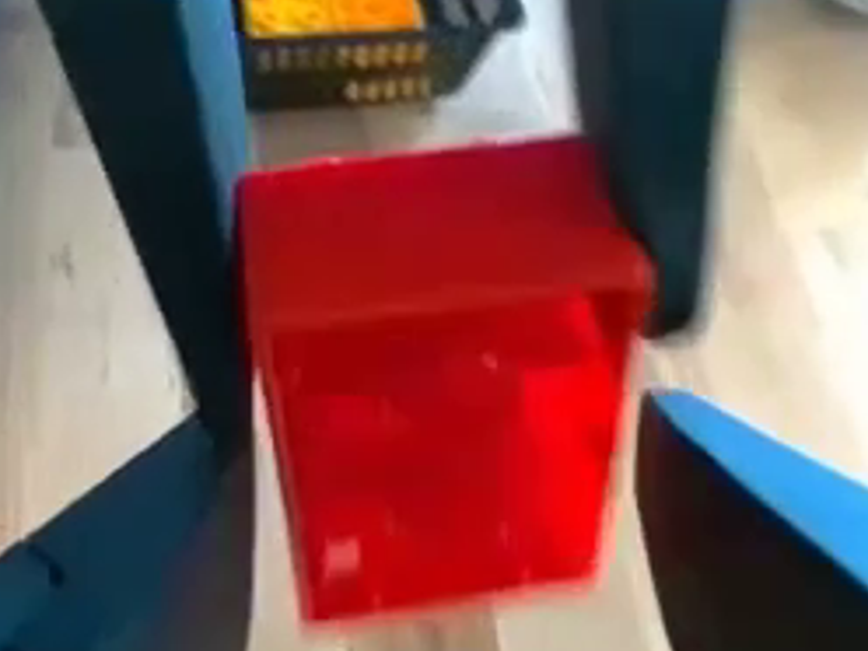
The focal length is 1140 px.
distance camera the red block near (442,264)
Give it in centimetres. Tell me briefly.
It's about 9.2 cm away.
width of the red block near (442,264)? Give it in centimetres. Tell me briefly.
3.1 cm or so.
